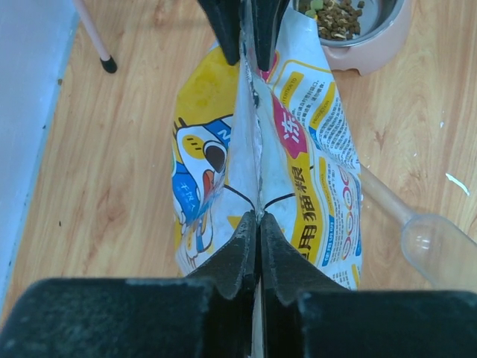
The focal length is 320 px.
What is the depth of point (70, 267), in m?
0.47
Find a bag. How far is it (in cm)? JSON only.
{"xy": [266, 156], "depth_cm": 15.8}
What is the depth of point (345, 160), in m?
0.28
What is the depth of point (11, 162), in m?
0.50
